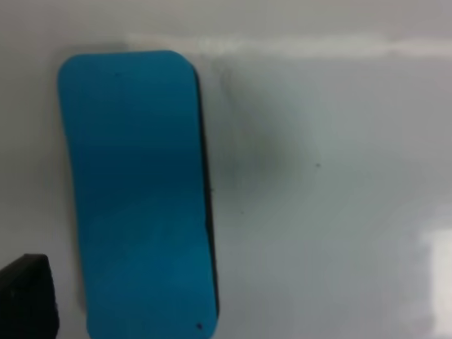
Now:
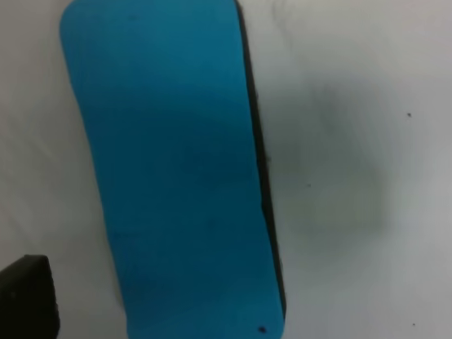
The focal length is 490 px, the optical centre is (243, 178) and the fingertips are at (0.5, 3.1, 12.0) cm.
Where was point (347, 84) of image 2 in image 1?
[275, 139]
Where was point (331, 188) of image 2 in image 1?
[260, 216]
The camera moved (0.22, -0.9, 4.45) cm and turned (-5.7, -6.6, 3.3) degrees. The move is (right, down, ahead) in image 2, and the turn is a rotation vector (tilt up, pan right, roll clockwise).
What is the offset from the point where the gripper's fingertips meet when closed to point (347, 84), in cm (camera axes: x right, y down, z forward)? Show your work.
In image 1: (275, 139)
Lens distortion: small
Corrected for the turn = (275, 139) rotated by (5.7, 6.6, -3.3) degrees = (329, 85)
Parallax in x = 329 − 347 = -18 px
Pixels from centre = 329 − 243 = 86 px
Depth = (focal length × move right − pixels from centre × move ahead) / parallax = (490 × 0.22 − 86 × 4.45) / (-18) = (107.8 − 382.7) / (-18) = -274.9 / (-18) = 15.3 cm
Right of the camera = (x − centre x) × depth / focal length = (347 − 243) × 15.3 / 490 = 3.2 cm
Down from the camera = (y − centre y) × depth / focal length = (84 − 178) × 15.3 / 490 = -2.9 cm
From the fingertips = (right, down, depth) − fingertips = (3.2, -2.9, 15.3) − (0.5, 3.1, 12.0) = (2.7, -6.0, 3.3) cm
Would closing now pinch that exact spot? no
